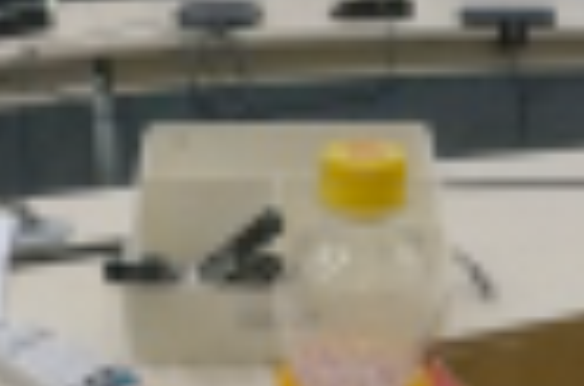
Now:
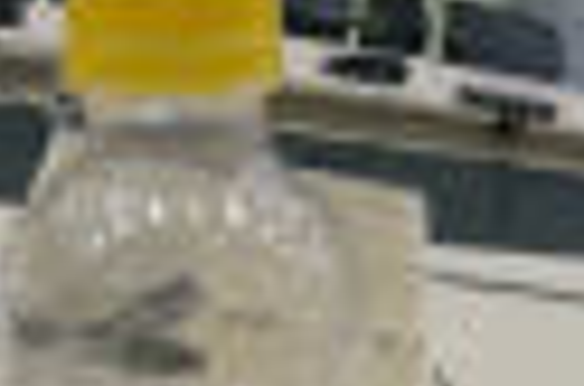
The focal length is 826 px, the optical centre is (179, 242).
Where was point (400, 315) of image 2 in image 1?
[423, 214]
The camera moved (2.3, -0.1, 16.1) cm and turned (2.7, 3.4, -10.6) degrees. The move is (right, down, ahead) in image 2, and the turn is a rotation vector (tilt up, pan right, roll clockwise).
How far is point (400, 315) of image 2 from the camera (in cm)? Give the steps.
In image 1: (423, 214)
Lens distortion: too large to triangulate
Depth by eye: about 42.8 cm
